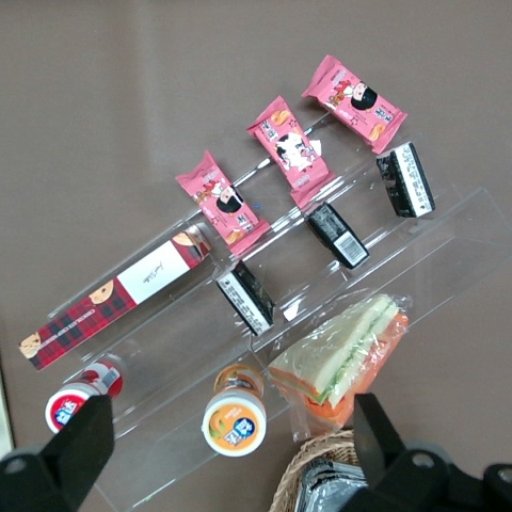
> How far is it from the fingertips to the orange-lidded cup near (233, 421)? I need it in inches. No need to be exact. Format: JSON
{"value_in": 8}
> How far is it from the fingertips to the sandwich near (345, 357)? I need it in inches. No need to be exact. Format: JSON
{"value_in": 8}
